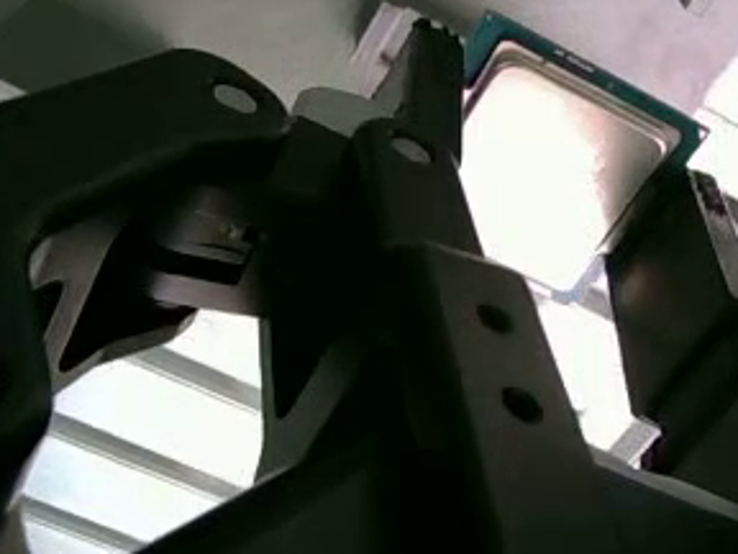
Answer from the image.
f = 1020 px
I'm trying to figure out how much farther back the cpu at (559, 150) is than the surface at (160, 203). Any idea in cm? Digits only.
4.3
How far is the surface at (682, 473) away from the surface at (377, 175) in cm? Digits only.
4.8
